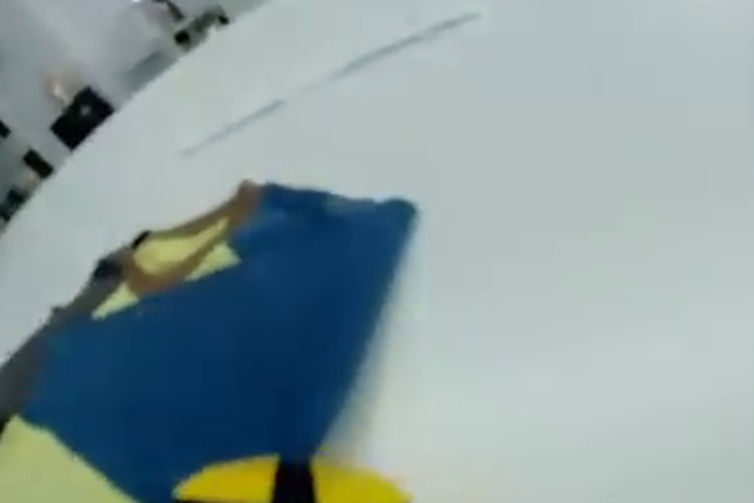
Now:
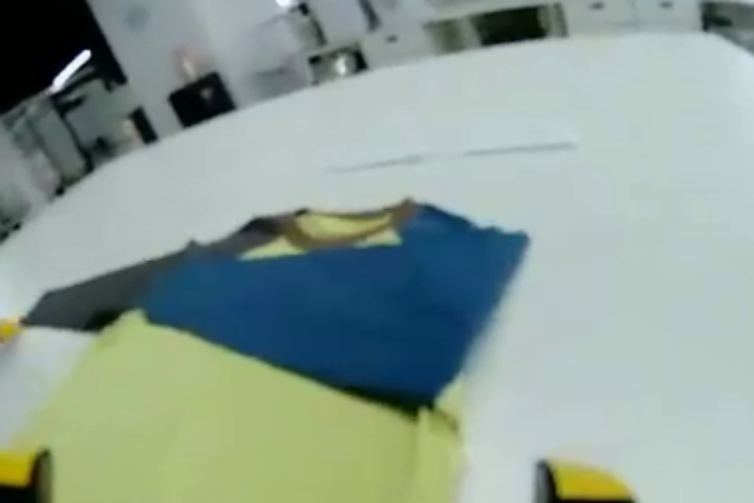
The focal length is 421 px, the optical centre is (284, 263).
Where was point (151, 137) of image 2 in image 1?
[48, 173]
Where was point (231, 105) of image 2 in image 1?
[110, 111]
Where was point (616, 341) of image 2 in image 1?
[628, 328]
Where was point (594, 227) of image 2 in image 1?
[526, 119]
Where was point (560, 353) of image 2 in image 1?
[531, 383]
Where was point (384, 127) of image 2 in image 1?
[232, 82]
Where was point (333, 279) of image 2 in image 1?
[175, 323]
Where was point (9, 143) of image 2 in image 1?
out of view
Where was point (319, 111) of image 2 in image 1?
[174, 90]
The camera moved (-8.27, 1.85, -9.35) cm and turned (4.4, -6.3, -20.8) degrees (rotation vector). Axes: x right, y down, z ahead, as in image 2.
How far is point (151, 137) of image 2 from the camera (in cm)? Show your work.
Same point in image 1: (48, 173)
Lens distortion: too large to triangulate
Depth ≈ 352.9 cm
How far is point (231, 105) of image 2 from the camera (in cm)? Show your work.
Same point in image 1: (110, 111)
Lens distortion: too large to triangulate
Depth ≈ 276.5 cm
